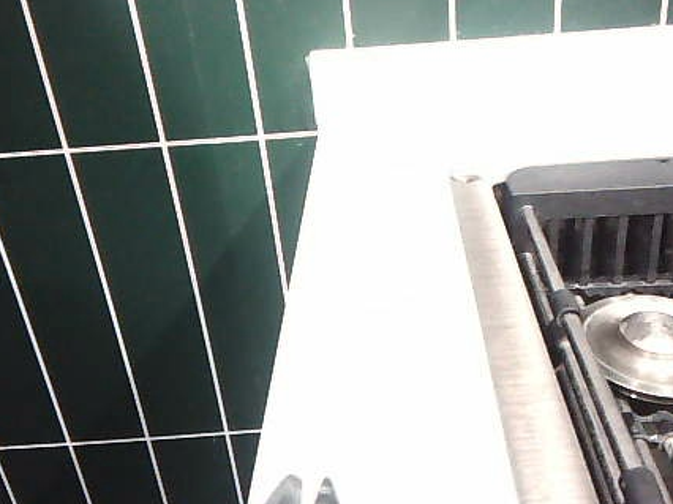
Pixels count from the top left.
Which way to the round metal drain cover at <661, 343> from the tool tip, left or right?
right
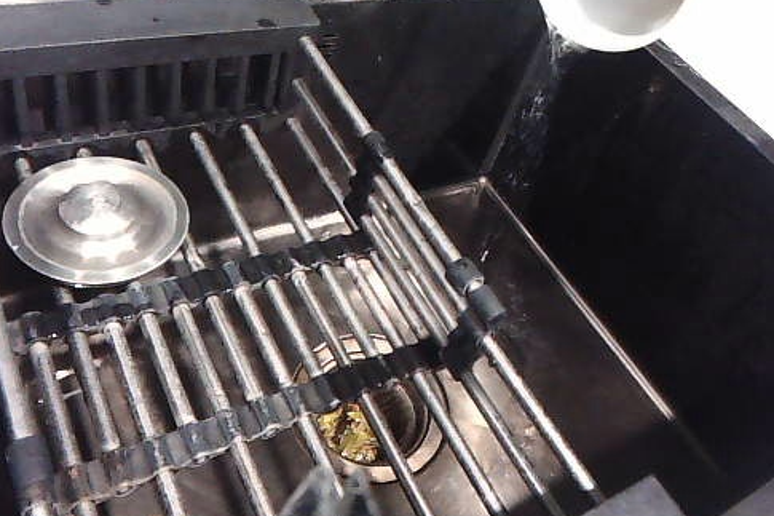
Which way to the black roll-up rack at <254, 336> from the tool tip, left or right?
left
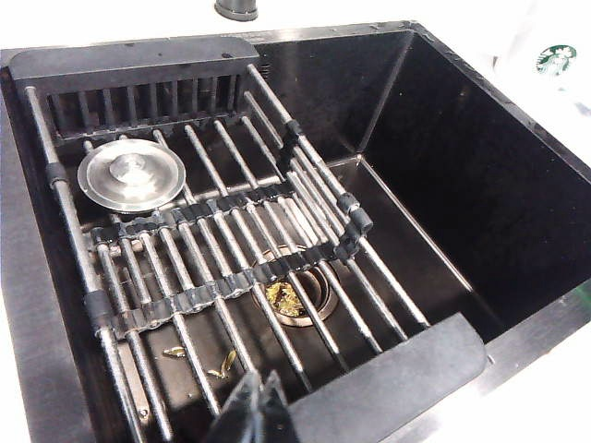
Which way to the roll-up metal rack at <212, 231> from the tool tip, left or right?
left
